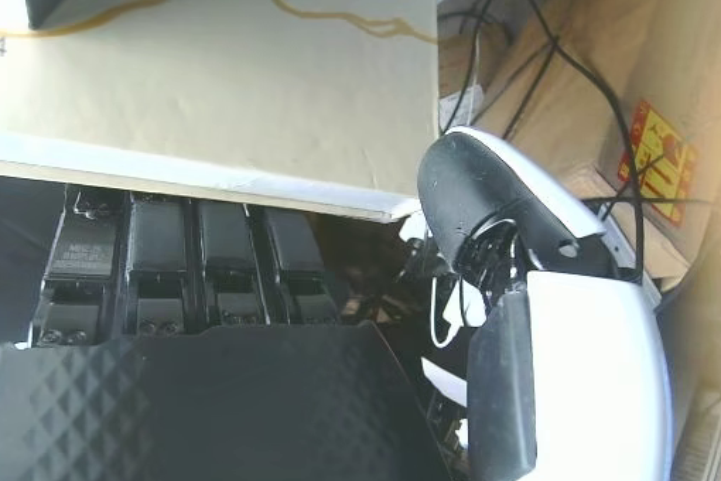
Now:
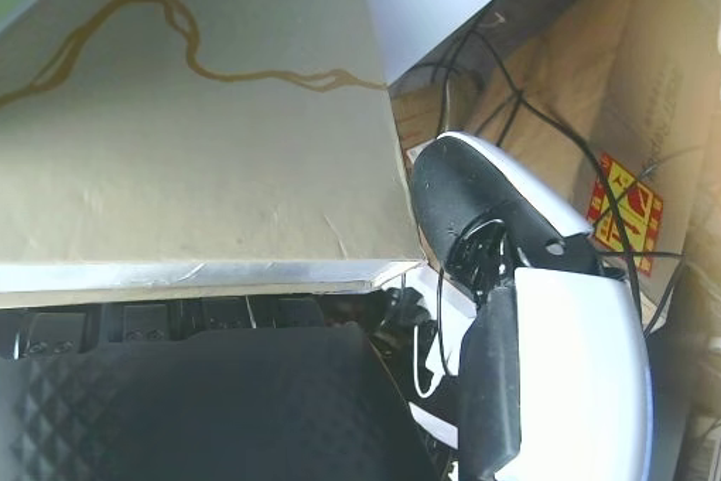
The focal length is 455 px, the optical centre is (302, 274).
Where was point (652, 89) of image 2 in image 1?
[694, 40]
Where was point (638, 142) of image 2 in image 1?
[676, 92]
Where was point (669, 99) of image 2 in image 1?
[711, 51]
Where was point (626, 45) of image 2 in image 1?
out of view
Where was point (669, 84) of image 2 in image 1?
[712, 35]
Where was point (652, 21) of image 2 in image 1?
out of view
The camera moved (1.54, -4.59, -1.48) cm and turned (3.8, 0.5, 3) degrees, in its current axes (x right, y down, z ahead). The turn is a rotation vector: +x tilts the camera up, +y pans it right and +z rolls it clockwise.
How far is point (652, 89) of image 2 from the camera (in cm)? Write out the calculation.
Same point in image 1: (694, 40)
Lens distortion: too large to triangulate
Estimated depth ≈ 64.9 cm
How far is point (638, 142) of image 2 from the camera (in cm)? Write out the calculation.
Same point in image 1: (676, 92)
Lens distortion: too large to triangulate
Estimated depth ≈ 62.2 cm
